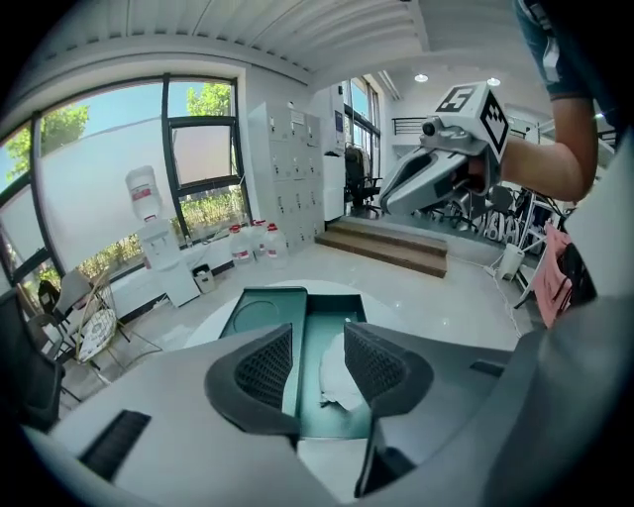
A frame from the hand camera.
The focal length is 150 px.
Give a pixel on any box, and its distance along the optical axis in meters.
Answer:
(x=326, y=303), 0.3 m
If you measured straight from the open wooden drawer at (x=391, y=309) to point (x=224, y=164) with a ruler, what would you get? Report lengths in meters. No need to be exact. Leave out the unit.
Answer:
no open wooden drawer in view
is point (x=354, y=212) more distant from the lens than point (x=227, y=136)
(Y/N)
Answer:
Y
